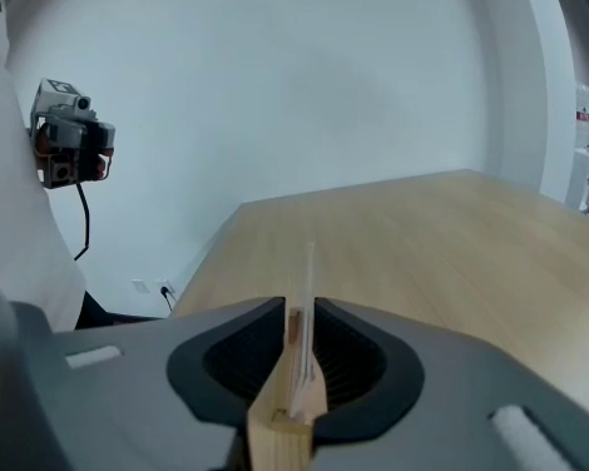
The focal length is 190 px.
(1) What's the range from the camera to pixel (188, 45)?
Options: 73.1 centimetres | 39.4 centimetres
Solution: 39.4 centimetres
(2) Guess how far pixel (365, 258) is from the lens.
Options: 31.7 centimetres | 14.5 centimetres
Solution: 31.7 centimetres
(3) Is pixel (290, 173) less than 120 centimetres away from where the picture was taken?
Options: Yes | No
Solution: Yes
(4) Which lies at a shorter distance from the camera: pixel (437, 203) or pixel (163, 122)?
Options: pixel (437, 203) | pixel (163, 122)
Solution: pixel (437, 203)
(5) Guess how far pixel (298, 165) is from the lens.
Options: 61.9 centimetres | 39.7 centimetres
Solution: 61.9 centimetres
(6) how about pixel (458, 186), is it farther than 110 centimetres from the camera
Options: Yes | No
Solution: No
